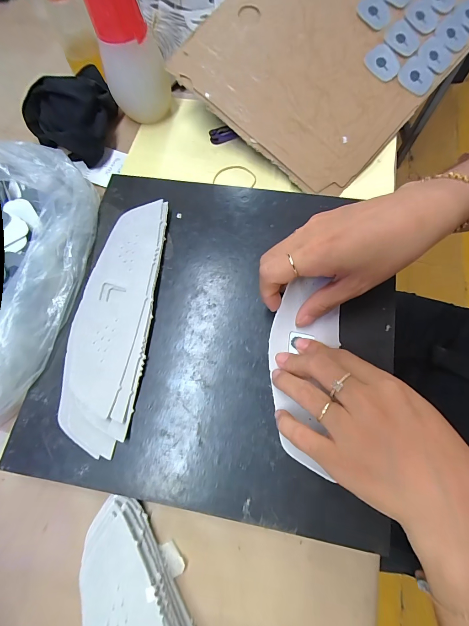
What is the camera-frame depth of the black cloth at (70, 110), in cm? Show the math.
Edges: (90, 64), (90, 168)
Real size across the view ≈ 12.3 cm
Size in pixels = 168 - 64 = 104 px
Focal length ≈ 290 px
Distance = focal length * real size / size in pixels = 290 * 12.3 / 104 = 34.3 cm
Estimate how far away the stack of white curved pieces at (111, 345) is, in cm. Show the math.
Edges: (136, 207), (96, 459)
Real size across the view ≈ 22.8 cm
Size in pixels = sqrt((136 - 96)^2 + (459 - 207)^2) = 255 px
Distance = focal length * real size / size in pixels = 290 * 22.8 / 255 = 25.9 cm
